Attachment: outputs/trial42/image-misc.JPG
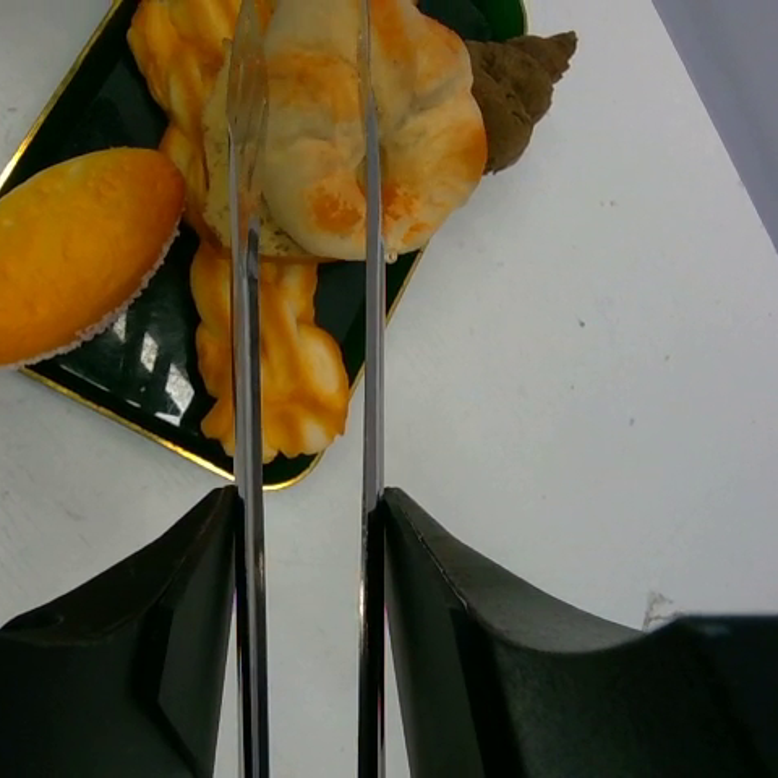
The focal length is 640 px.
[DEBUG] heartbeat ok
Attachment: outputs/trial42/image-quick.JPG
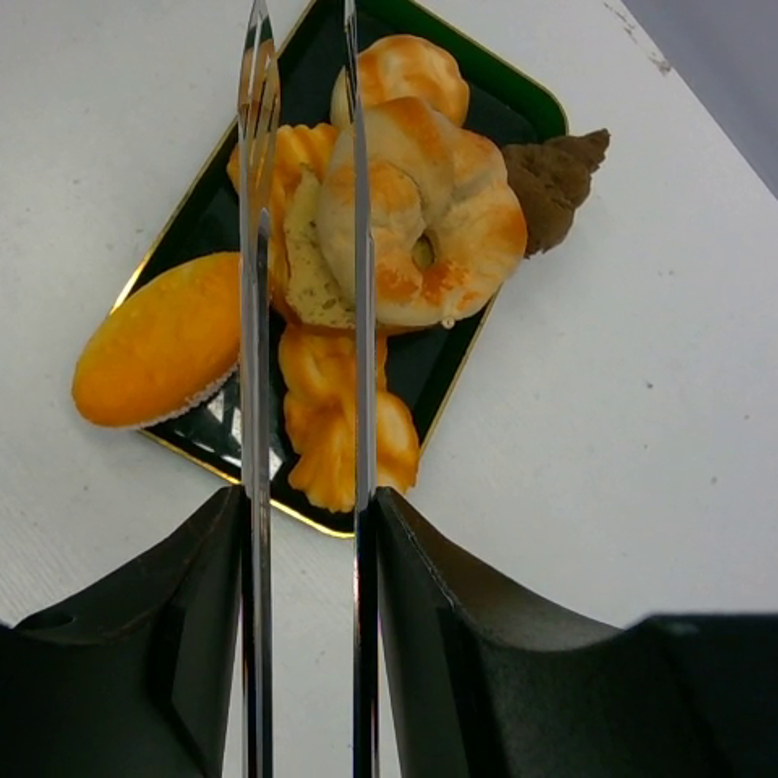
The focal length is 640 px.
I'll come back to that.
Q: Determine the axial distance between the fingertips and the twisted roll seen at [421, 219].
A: 17.1 cm
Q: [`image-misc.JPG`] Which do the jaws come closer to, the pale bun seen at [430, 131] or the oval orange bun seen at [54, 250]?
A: the oval orange bun
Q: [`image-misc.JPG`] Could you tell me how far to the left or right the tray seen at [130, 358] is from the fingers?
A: 8.3 cm to the left
